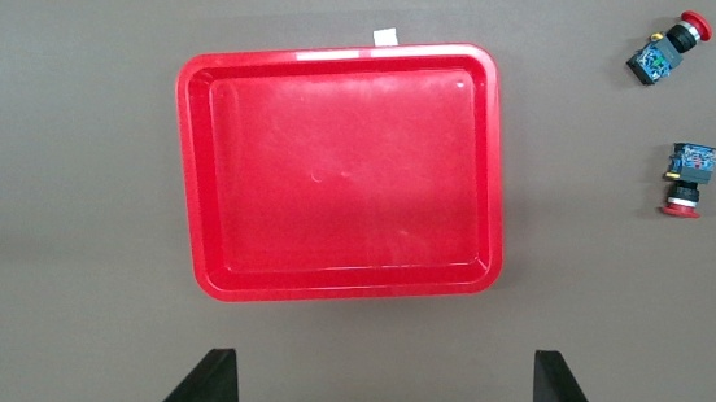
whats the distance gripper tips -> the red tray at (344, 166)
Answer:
~39.7 centimetres
